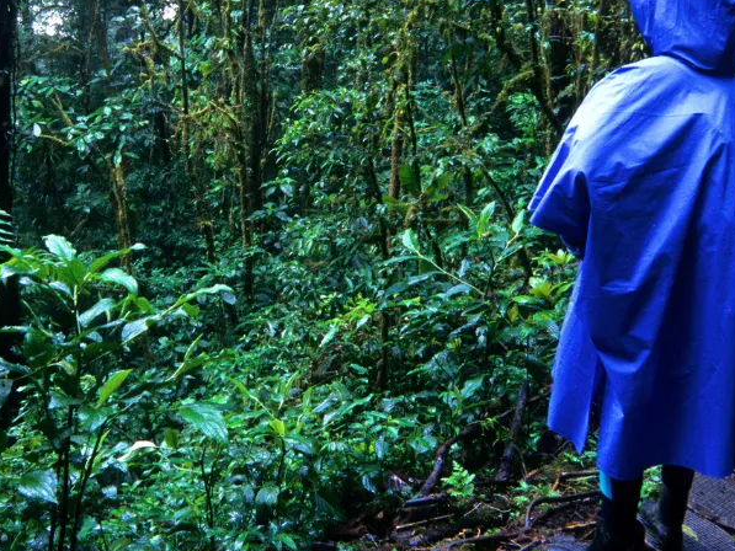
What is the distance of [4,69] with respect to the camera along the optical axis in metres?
5.23

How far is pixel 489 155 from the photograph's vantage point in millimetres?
7363

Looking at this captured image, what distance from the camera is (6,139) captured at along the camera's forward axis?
525 cm

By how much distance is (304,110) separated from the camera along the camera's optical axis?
748 centimetres

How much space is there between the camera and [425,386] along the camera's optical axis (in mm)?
5257

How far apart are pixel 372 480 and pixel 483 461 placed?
2.29 ft

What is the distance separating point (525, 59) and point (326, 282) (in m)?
2.46

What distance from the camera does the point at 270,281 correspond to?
8789mm

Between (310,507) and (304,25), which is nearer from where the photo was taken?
(310,507)

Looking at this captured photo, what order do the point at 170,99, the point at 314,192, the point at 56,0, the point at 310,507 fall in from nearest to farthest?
the point at 310,507 < the point at 314,192 < the point at 170,99 < the point at 56,0

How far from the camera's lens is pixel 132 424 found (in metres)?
5.14

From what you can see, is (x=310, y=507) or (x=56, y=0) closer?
(x=310, y=507)

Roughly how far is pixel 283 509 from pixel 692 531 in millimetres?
1645

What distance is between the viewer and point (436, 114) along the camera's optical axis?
886cm

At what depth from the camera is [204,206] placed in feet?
32.6

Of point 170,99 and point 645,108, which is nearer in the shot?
point 645,108

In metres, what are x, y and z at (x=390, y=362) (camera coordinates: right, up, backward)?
(0.14, -0.58, -5.59)

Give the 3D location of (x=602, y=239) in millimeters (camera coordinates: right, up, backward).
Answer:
(667, 107, -2489)

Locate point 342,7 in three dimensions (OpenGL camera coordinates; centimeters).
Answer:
(-22, 230, -701)

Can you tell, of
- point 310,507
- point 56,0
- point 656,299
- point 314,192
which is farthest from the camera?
point 56,0

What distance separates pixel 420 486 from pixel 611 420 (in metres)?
1.84

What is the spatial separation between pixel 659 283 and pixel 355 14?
5.00 meters

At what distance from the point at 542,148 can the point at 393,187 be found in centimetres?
180
